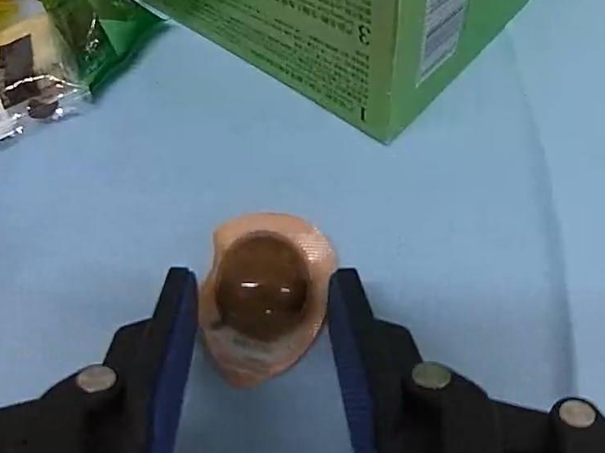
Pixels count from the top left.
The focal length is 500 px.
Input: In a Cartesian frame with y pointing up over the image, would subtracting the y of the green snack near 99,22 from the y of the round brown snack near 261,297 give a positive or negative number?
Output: negative
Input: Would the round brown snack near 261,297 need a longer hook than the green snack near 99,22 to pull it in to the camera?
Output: no
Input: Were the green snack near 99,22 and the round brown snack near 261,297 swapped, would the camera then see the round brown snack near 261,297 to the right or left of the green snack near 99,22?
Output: left
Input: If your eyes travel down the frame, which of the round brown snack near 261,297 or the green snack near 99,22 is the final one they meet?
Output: the round brown snack
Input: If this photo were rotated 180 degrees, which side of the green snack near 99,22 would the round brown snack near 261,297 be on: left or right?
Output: left
